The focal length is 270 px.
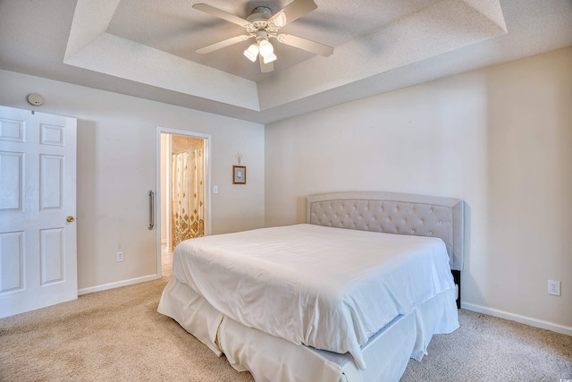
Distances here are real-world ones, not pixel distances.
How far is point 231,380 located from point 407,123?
2.93 m

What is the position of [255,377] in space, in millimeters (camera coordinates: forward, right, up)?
(1570, -180, -1088)

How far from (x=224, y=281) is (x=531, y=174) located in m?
2.67

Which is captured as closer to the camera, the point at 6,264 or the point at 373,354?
the point at 373,354

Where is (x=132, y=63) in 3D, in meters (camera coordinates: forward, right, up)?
(2.78, -1.58, 1.31)

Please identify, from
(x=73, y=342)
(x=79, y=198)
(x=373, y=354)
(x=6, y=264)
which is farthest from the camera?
(x=79, y=198)

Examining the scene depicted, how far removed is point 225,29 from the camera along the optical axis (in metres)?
2.49

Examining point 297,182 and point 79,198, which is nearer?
point 79,198

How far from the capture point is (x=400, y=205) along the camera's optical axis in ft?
9.78

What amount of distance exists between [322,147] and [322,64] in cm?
117

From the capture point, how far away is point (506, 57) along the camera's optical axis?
2348 millimetres

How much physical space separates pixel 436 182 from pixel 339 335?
2.20m

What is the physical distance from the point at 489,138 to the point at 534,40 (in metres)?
0.79

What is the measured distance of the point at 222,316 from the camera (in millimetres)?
1891

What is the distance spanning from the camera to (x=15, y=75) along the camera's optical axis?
2.65m

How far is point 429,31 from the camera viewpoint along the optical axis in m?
2.26

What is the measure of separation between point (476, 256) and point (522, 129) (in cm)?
121

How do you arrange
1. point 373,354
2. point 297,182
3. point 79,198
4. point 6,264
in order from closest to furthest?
point 373,354 → point 6,264 → point 79,198 → point 297,182

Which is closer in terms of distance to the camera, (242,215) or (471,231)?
(471,231)

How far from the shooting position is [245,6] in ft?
7.08

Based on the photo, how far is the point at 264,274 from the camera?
1.61 metres

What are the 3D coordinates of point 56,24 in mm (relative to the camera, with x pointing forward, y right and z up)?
(1933, -1643, 1191)

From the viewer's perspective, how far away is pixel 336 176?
373 centimetres
